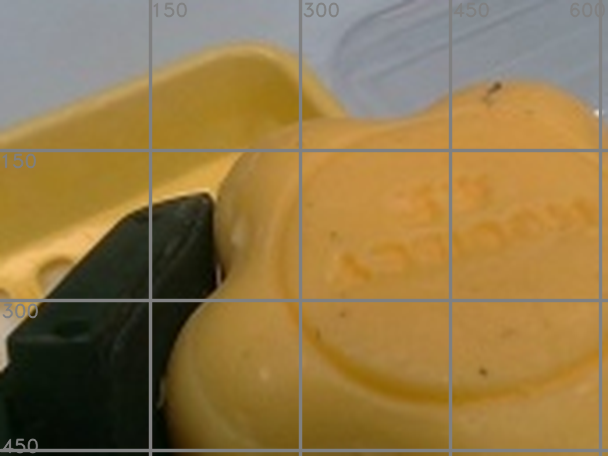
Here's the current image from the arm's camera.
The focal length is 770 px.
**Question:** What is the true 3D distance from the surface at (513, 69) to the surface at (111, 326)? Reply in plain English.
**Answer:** A string stretched from the surface at (513, 69) to the surface at (111, 326) would measure 0.217 m.

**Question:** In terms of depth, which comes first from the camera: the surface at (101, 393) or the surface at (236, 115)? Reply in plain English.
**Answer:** Between the surface at (101, 393) and the surface at (236, 115), the lens is nearest to the surface at (101, 393).

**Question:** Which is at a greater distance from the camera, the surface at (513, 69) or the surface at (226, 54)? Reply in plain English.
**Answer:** Of the surface at (513, 69) and the surface at (226, 54), the more distant from the viewpoint is the surface at (513, 69).

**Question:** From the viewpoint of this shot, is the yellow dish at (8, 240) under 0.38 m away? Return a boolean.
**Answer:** True

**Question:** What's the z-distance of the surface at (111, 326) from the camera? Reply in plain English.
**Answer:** The distance between the lens and the surface at (111, 326) is 0.070 m.

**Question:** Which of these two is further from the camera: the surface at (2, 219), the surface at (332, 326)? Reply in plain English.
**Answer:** Comparing the surface at (2, 219) with the surface at (332, 326), the object at greater depth is the surface at (2, 219).

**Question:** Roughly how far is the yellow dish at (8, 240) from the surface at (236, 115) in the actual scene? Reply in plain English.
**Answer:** A string stretched from the yellow dish at (8, 240) to the surface at (236, 115) would measure 0.070 m.

